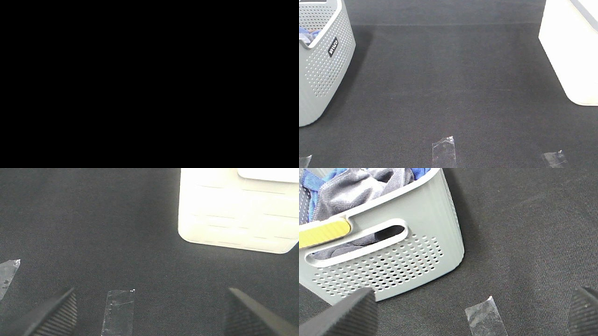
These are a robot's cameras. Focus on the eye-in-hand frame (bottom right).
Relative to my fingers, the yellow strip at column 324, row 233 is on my left.
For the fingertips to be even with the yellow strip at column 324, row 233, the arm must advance 0.166 m.
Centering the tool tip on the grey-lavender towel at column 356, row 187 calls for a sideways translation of 0.177 m to the left.
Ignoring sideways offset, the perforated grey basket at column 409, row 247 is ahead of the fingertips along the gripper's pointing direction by 0.224 m.
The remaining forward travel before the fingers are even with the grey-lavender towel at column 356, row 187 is 0.325 m.
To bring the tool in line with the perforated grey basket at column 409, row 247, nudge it left.
